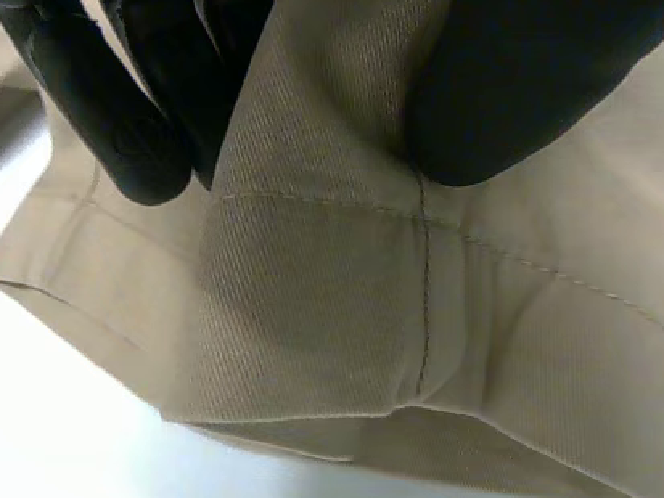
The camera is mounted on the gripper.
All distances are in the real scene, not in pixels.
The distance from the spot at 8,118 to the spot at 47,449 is sixteen centimetres.
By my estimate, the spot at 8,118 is twenty-nine centimetres from the camera.
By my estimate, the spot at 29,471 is twenty-one centimetres from the camera.
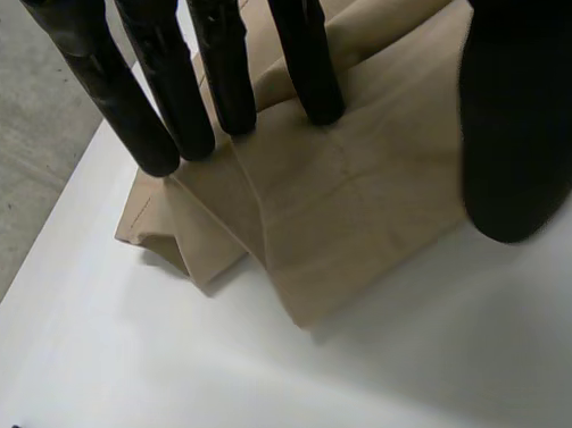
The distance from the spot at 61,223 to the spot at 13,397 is nineteen centimetres.
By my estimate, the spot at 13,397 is twenty-nine centimetres from the camera.
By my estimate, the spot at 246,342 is seventeen centimetres from the camera.
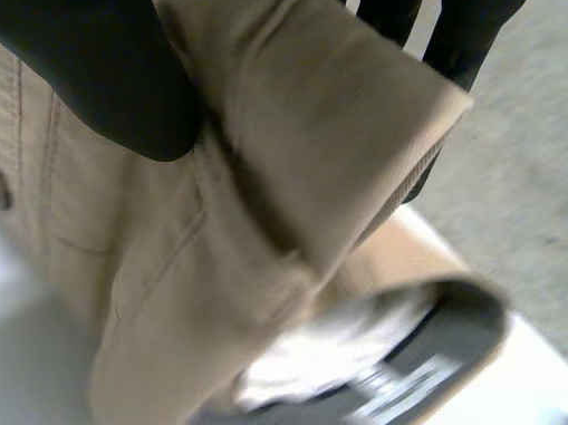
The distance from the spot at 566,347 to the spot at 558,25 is forty-six centimetres.
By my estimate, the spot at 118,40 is seven centimetres from the camera.
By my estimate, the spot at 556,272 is sixty-six centimetres from the camera.
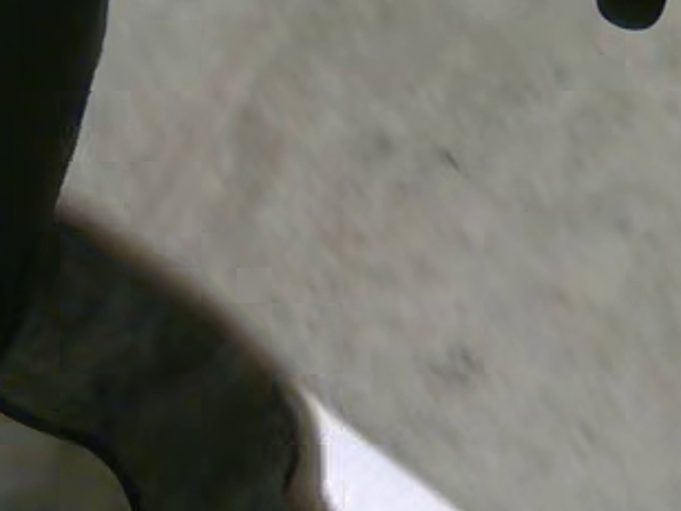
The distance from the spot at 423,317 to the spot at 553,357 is eight centimetres.
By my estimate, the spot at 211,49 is fifty-six centimetres from the camera.
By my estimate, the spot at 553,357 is fifty centimetres from the camera.
